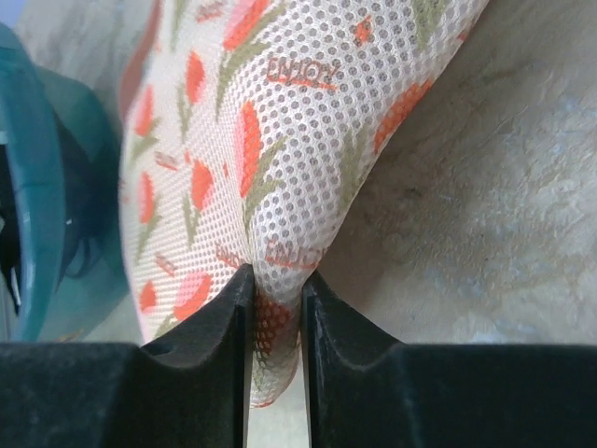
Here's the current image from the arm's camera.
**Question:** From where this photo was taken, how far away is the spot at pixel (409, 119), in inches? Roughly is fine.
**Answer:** Estimated at 6 inches.

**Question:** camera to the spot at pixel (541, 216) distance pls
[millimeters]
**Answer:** Somewhere near 134 millimeters.

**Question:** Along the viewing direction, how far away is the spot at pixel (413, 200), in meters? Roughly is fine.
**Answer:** About 0.16 meters from the camera.

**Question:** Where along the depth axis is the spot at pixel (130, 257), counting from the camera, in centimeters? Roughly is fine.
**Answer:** Roughly 22 centimeters.

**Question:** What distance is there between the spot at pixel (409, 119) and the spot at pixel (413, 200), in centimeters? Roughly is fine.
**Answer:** The distance is about 3 centimeters.

